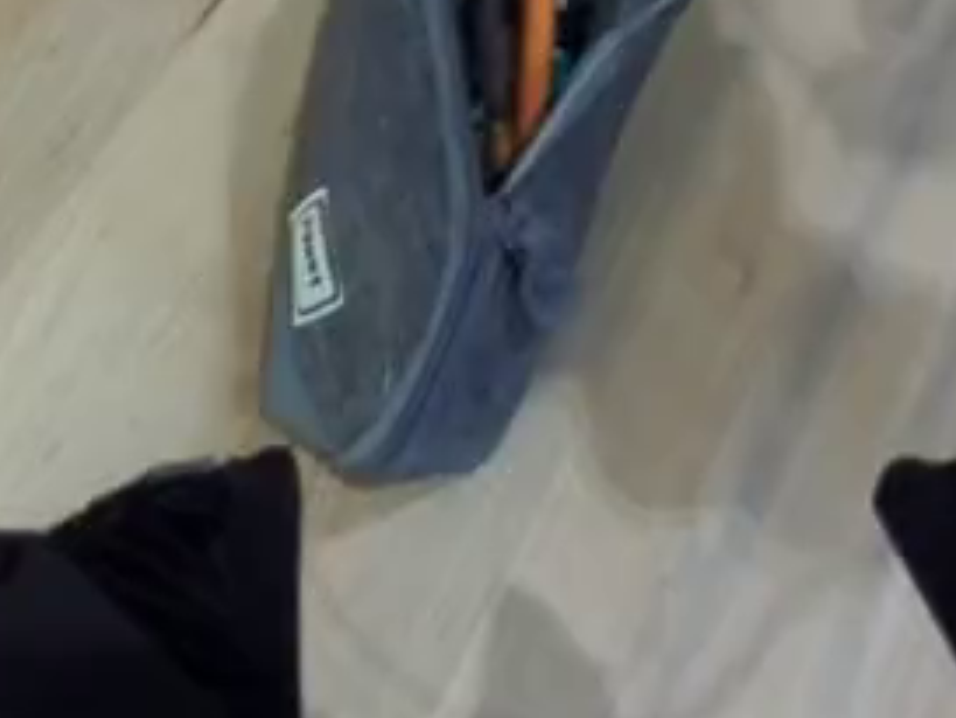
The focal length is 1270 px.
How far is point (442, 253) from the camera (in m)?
0.333
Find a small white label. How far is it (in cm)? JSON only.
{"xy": [320, 299], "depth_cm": 37.3}
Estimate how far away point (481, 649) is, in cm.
39.1
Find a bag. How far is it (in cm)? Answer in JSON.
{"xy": [421, 292], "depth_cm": 33.8}
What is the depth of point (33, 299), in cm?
40.0
